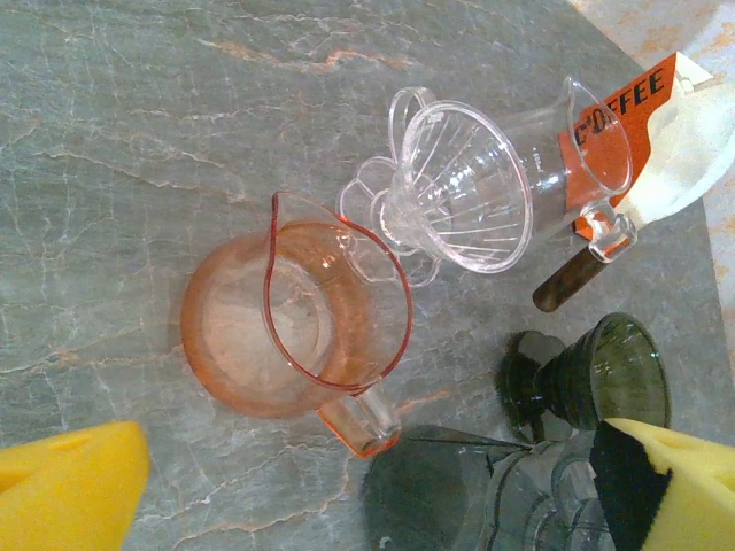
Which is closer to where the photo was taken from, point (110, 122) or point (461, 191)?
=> Point (110, 122).
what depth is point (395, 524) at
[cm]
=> Approximately 25.5 centimetres.
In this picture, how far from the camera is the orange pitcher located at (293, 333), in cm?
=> Approximately 27.2 centimetres.
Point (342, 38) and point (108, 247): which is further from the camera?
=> Point (342, 38).
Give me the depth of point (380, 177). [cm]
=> Approximately 33.1 centimetres.
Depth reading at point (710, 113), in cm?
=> Approximately 40.5 centimetres.
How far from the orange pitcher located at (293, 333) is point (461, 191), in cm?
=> Approximately 14.8 centimetres.
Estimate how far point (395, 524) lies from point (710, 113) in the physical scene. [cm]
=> Approximately 44.0 centimetres.
